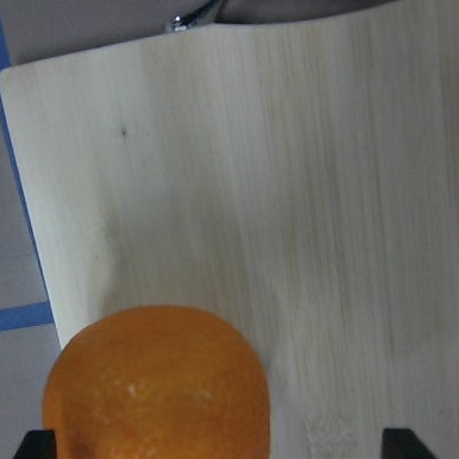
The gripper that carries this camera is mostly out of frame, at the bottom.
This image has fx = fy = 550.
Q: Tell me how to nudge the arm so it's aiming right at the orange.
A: Slide 1.6 cm left and 1.6 cm up.
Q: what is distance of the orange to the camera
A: Estimated at 15.1 cm.
